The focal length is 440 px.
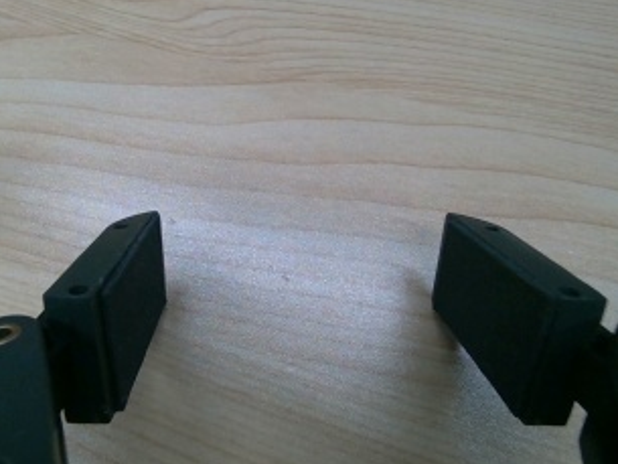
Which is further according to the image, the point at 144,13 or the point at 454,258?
the point at 144,13

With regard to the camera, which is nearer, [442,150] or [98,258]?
[98,258]

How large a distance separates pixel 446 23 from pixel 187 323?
134mm

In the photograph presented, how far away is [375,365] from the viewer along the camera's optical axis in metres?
0.100

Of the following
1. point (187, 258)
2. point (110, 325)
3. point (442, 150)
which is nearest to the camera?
point (110, 325)

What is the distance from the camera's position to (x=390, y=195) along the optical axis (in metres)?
0.122

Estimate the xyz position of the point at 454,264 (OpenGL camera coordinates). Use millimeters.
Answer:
(28, -6, -87)

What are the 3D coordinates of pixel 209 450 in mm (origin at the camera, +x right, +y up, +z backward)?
(-20, -45, -88)

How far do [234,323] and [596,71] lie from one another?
0.142 meters

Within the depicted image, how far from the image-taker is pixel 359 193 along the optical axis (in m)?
0.121

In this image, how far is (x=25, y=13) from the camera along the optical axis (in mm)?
145

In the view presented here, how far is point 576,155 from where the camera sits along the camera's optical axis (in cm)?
13.4

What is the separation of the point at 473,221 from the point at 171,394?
0.235ft

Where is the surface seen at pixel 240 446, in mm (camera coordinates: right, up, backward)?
(-14, -44, -89)

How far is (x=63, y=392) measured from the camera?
6.3 cm

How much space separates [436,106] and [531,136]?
2.9 centimetres

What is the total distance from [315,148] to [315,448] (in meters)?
0.077

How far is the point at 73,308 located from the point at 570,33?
178 mm

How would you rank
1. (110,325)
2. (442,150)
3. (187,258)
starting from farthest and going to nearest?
(442,150)
(187,258)
(110,325)

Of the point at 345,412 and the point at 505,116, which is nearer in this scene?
the point at 345,412

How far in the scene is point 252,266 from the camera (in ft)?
0.355

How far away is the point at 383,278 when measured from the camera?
110mm

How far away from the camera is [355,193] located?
12.1cm
